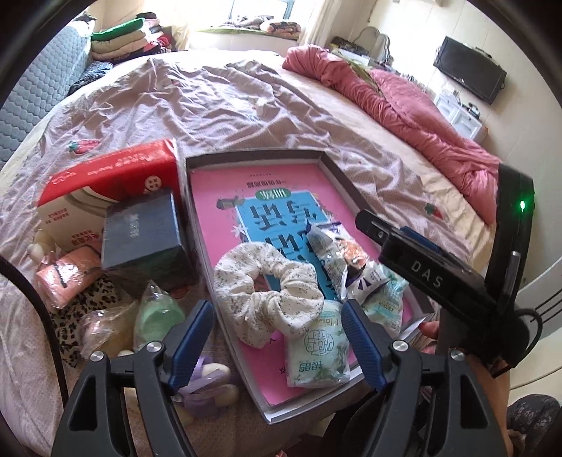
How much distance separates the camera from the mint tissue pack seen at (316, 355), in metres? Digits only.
0.154

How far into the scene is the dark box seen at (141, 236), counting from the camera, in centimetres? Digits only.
15.1

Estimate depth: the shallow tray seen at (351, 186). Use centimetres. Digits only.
30.2

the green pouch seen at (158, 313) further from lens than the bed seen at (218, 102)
nope

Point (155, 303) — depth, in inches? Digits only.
5.4

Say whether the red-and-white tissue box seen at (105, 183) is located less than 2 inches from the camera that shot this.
nope

